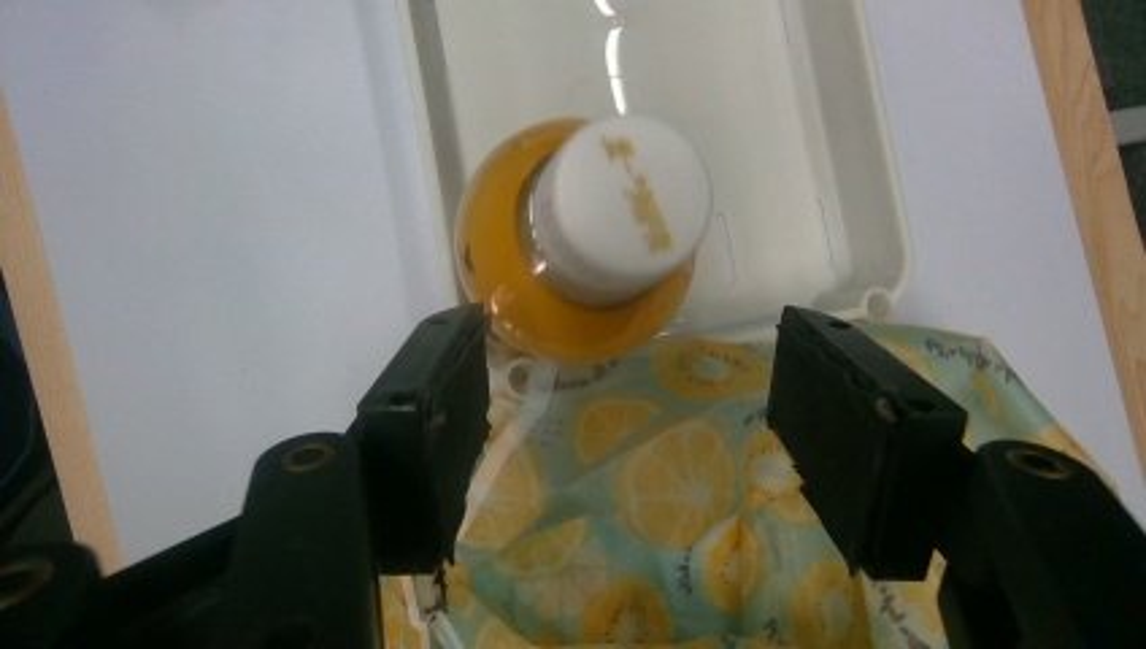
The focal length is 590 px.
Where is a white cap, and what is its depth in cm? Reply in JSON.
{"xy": [623, 193], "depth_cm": 9.9}
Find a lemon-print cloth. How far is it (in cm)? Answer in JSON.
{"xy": [647, 542], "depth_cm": 18.0}
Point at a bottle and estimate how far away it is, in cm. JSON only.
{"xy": [587, 201], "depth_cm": 9.8}
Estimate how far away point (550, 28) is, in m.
0.270
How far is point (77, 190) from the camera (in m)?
0.231
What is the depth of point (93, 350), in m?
0.229
